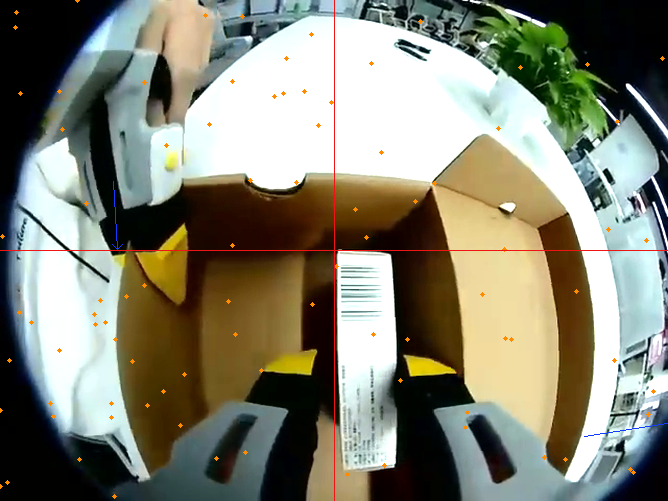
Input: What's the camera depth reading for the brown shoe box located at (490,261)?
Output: Somewhere near 10.2 centimetres.
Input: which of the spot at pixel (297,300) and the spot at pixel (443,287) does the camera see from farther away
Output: Farther: the spot at pixel (297,300)
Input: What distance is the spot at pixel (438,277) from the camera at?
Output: 9.9 centimetres.
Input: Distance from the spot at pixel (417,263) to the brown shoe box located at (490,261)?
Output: Looks like 4.2 centimetres.
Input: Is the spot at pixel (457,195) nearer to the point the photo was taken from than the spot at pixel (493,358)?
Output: no
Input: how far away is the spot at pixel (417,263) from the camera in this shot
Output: 11.8 centimetres, roughly.
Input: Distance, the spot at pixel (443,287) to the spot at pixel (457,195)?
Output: 5.3 centimetres or so.
